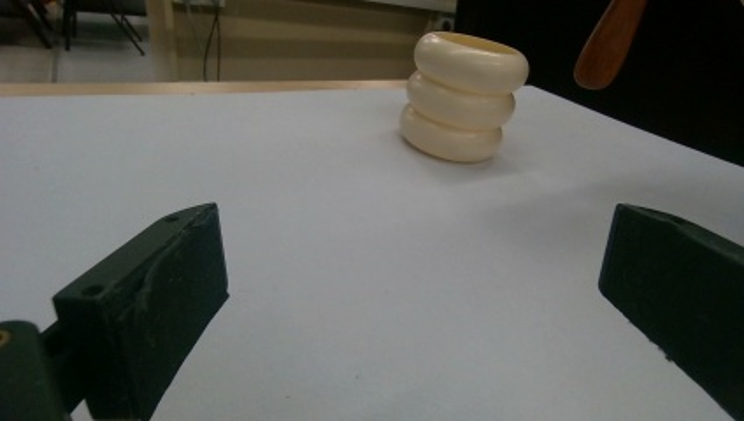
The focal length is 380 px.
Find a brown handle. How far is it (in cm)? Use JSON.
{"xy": [600, 60], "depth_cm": 27.7}
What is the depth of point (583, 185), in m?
0.374
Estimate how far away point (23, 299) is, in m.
0.163
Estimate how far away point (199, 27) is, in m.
1.367
